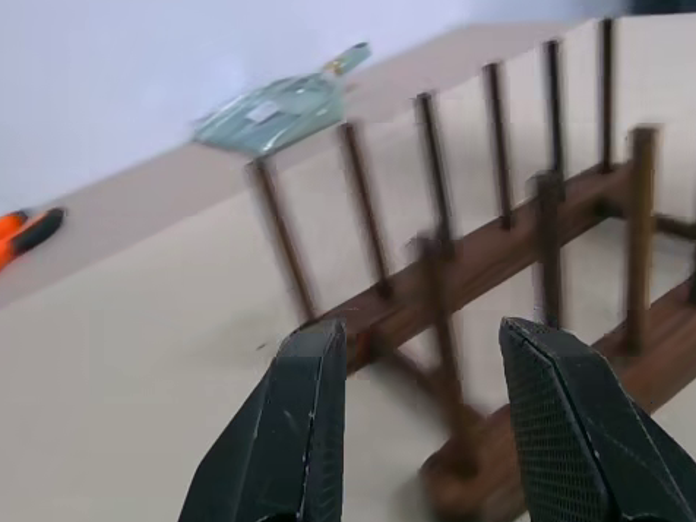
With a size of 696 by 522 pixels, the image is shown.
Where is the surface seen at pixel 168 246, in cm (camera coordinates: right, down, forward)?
(-12.1, -1.0, 40.0)

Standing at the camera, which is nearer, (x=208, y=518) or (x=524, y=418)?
(x=208, y=518)

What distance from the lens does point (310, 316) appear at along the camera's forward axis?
0.232m

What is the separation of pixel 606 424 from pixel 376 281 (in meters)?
0.183

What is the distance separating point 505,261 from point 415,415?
0.095 meters

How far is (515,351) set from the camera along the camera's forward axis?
0.098 meters

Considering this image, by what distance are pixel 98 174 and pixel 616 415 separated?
0.585m

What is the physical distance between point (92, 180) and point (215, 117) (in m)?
0.138

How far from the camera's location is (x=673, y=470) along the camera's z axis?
0.210 ft

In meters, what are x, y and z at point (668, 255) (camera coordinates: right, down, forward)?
(0.145, -0.003, 0.255)

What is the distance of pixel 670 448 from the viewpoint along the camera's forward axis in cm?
6.7

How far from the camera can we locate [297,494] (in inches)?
2.46

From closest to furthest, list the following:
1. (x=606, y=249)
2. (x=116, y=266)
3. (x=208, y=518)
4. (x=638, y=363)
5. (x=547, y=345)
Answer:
(x=208, y=518) → (x=547, y=345) → (x=638, y=363) → (x=606, y=249) → (x=116, y=266)

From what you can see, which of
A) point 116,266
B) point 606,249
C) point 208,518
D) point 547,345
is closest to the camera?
point 208,518

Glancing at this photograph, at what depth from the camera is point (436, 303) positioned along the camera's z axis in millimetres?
133

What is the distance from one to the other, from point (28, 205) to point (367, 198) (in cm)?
43.4

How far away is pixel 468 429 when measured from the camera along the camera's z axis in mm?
155

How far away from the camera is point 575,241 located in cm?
28.5

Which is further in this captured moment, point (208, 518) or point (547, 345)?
point (547, 345)

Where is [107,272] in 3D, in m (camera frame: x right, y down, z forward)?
(-0.157, 0.008, 0.385)

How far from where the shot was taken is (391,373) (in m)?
0.232

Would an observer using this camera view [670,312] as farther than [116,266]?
No

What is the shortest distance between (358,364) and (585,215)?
14.2 centimetres
